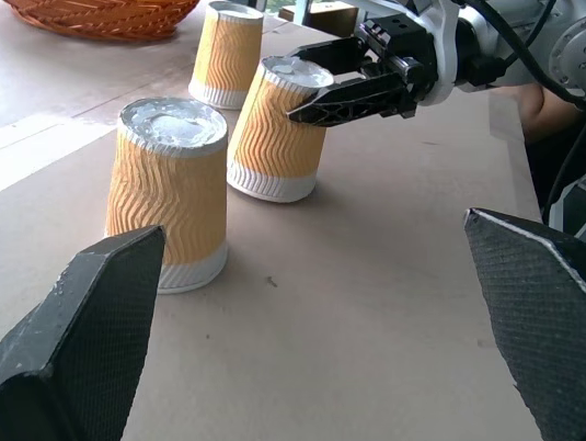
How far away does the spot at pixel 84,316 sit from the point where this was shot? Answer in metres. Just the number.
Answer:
0.063
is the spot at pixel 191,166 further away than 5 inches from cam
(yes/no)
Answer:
Yes.
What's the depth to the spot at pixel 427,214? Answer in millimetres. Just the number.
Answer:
339
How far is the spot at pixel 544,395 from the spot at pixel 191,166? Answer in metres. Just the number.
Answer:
0.154
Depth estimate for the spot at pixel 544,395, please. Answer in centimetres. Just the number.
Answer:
7.6
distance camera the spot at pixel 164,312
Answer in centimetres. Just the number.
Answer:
20.8
